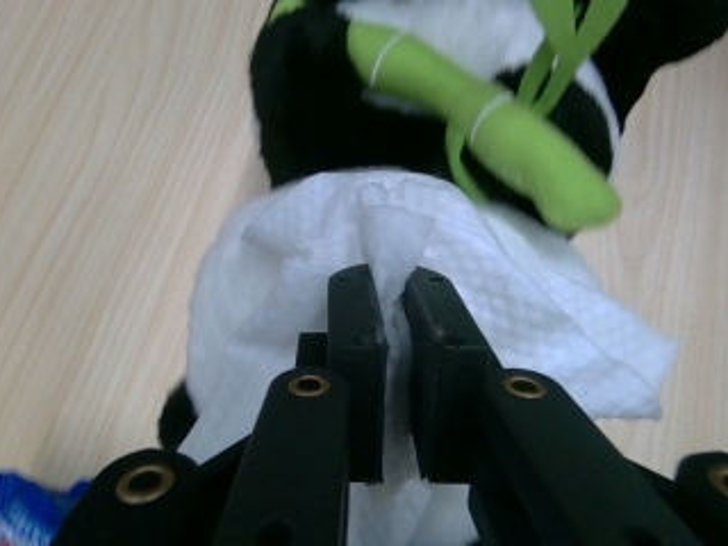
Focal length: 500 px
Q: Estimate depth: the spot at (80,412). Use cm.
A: The spot at (80,412) sits about 22.6 centimetres away.
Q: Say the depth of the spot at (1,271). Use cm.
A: About 25.5 centimetres from the camera.
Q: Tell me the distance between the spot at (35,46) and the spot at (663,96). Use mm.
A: My estimate is 378 millimetres.
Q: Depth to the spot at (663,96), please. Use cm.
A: The depth is 26.5 centimetres.
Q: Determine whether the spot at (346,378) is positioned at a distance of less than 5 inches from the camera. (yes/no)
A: yes
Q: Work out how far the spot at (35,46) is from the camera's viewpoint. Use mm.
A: About 310 millimetres from the camera.
